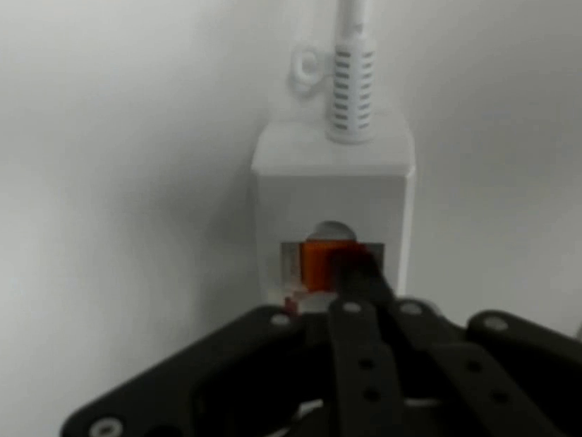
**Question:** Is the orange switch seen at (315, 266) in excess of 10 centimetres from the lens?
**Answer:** Yes

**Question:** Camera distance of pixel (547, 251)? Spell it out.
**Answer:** Twenty centimetres

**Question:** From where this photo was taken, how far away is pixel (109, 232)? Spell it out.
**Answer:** Twenty-two centimetres

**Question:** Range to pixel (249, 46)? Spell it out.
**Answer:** Seventeen centimetres

